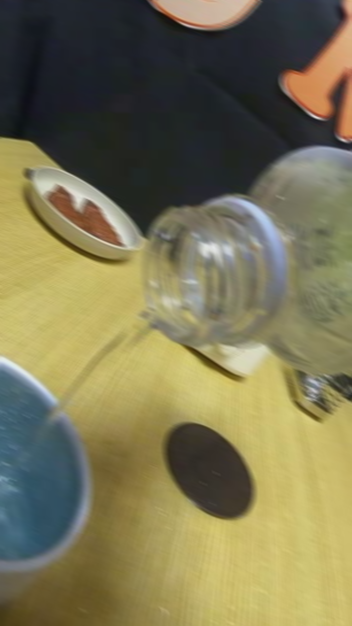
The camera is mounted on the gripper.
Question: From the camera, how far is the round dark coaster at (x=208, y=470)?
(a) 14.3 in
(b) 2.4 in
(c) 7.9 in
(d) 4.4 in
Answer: (a) 14.3 in

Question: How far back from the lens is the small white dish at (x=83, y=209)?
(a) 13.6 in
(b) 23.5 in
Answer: (b) 23.5 in

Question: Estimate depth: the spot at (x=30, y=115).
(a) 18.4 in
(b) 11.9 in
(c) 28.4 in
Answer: (c) 28.4 in

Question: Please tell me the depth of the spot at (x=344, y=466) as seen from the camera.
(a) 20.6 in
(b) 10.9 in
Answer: (a) 20.6 in

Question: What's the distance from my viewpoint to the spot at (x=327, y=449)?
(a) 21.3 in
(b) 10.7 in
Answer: (a) 21.3 in

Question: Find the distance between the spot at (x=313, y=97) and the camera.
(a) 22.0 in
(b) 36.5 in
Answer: (a) 22.0 in

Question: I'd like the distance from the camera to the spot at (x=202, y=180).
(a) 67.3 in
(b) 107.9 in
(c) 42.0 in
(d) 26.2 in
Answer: (d) 26.2 in

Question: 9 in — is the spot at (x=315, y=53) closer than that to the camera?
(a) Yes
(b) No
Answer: (b) No

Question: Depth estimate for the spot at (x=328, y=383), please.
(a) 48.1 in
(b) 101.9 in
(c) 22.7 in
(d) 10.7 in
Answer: (c) 22.7 in

